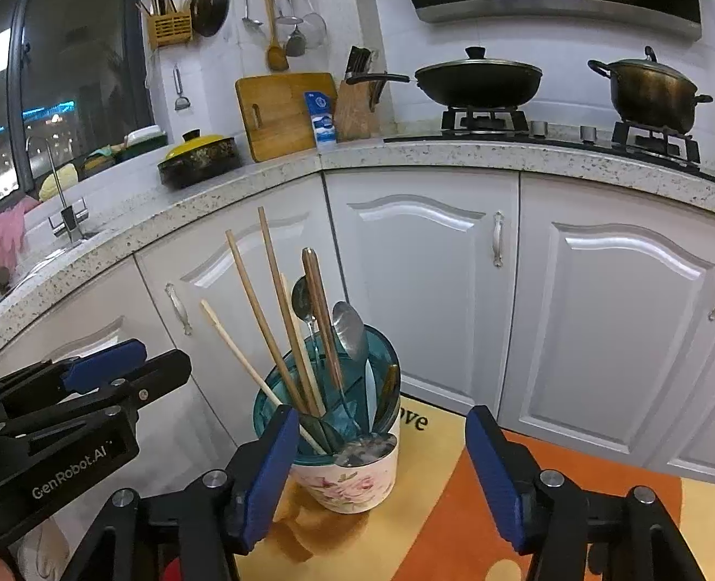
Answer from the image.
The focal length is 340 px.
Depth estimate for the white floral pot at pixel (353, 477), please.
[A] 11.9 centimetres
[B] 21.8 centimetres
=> B
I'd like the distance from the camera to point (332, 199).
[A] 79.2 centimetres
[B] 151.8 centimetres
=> A
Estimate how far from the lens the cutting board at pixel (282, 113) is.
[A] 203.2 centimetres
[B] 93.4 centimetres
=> B
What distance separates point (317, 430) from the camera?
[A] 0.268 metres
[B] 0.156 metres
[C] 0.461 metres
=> A
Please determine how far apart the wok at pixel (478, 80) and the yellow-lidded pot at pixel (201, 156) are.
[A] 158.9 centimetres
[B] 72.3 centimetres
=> B
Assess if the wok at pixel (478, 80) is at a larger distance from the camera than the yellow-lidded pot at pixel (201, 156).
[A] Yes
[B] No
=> B
